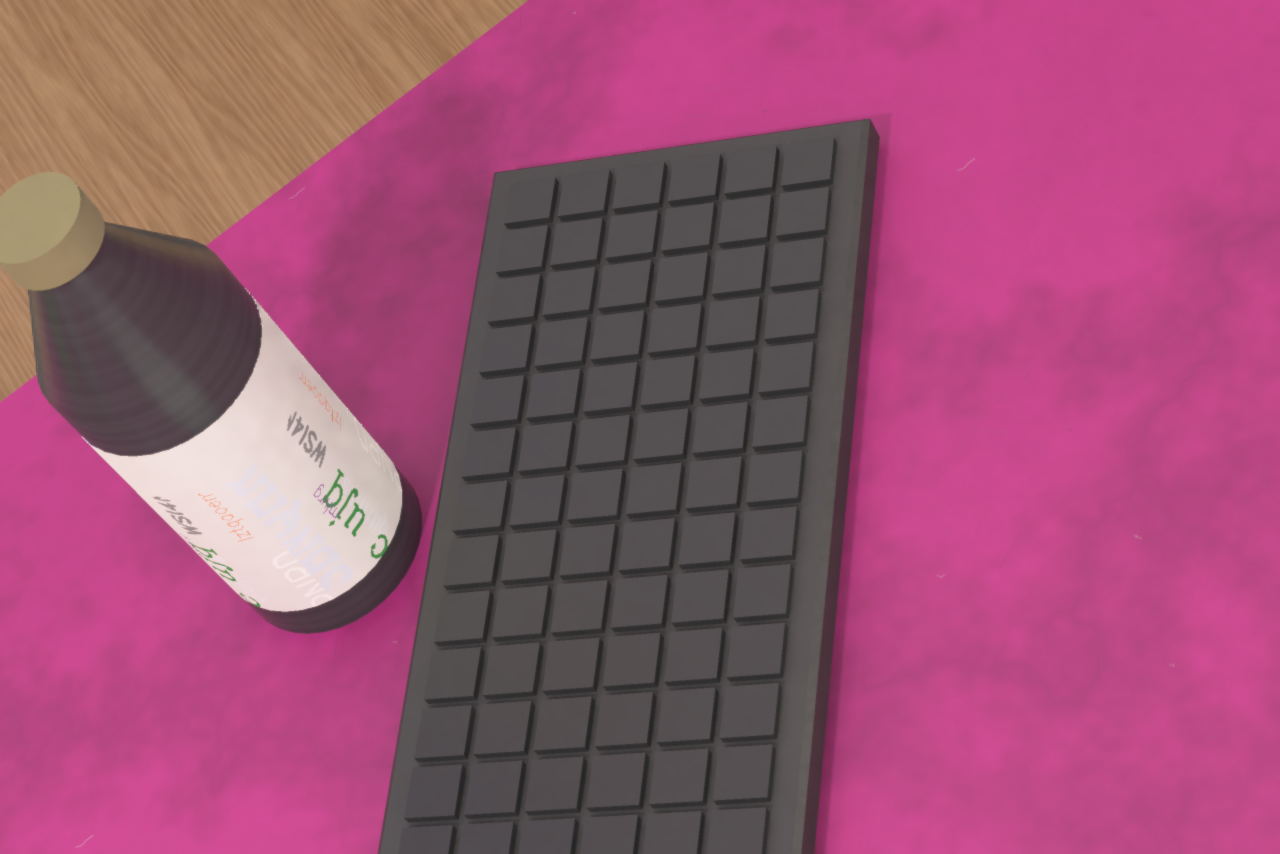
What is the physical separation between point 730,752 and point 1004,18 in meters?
0.270

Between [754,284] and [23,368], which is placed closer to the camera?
[754,284]

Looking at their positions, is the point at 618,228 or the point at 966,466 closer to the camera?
the point at 966,466

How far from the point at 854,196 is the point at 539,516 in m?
0.139

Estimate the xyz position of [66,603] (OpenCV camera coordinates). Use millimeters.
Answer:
(-186, 57, 984)

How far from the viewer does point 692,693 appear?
2.807 feet

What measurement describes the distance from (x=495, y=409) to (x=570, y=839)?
15.4 cm

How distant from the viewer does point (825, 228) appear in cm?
92.7

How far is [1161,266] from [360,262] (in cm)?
27.6

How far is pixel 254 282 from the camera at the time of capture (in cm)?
102.9

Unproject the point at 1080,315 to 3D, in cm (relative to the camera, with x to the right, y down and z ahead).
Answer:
(13.0, -3.3, 89.5)

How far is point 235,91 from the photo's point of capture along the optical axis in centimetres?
244.6

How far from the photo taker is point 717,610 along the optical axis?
2.845 ft

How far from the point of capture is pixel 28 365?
7.773ft

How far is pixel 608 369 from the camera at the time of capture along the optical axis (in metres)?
0.929

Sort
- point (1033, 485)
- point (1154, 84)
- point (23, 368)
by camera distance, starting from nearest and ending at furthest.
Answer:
point (1033, 485)
point (1154, 84)
point (23, 368)

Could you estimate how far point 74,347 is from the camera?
83.1cm

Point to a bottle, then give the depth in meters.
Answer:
[208,410], 0.848 meters
